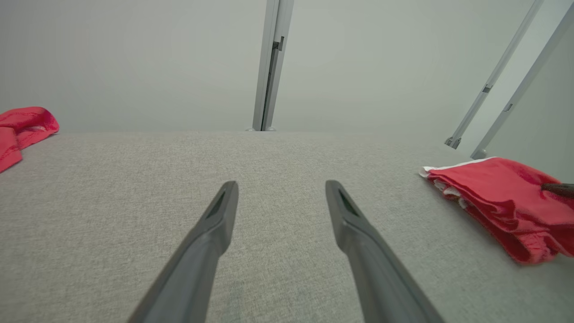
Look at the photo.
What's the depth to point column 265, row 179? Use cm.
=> 25.2
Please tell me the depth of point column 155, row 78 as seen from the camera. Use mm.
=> 514
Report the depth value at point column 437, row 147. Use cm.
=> 46.1
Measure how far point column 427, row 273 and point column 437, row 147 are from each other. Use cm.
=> 35.9
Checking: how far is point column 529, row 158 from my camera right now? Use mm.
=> 827
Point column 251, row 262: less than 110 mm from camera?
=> no
